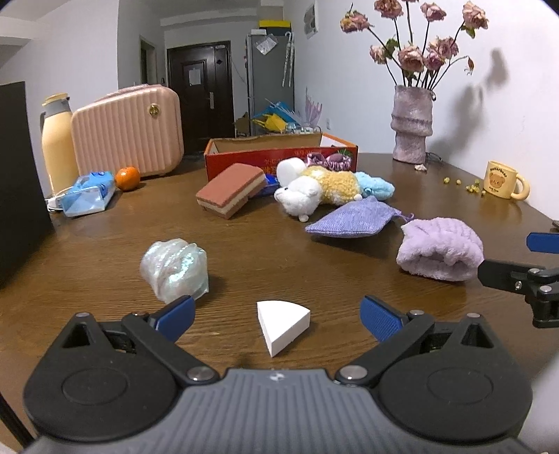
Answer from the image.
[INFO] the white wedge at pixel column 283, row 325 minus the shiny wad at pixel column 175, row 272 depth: -3 centimeters
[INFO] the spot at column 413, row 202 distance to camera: 44 centimeters
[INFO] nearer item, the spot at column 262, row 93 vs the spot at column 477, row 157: the spot at column 477, row 157
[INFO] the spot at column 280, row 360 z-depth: 18 centimeters
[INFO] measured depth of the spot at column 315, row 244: 32 centimeters
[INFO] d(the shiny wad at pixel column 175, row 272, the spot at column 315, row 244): 17 centimeters
